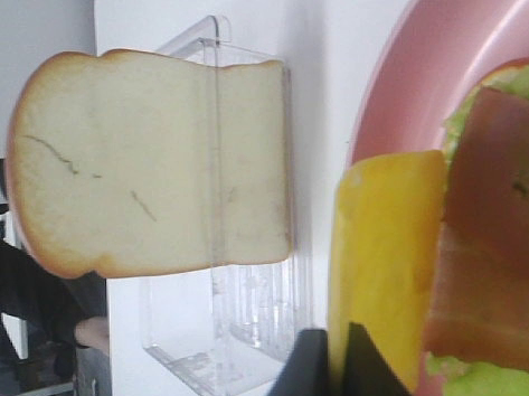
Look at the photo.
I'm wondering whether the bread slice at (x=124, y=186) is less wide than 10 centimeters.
No.
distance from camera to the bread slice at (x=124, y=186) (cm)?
About 25.0 centimeters.
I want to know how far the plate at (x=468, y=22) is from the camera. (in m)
About 0.178 meters.
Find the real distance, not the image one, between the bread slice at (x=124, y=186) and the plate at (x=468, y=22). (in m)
About 0.159 meters.
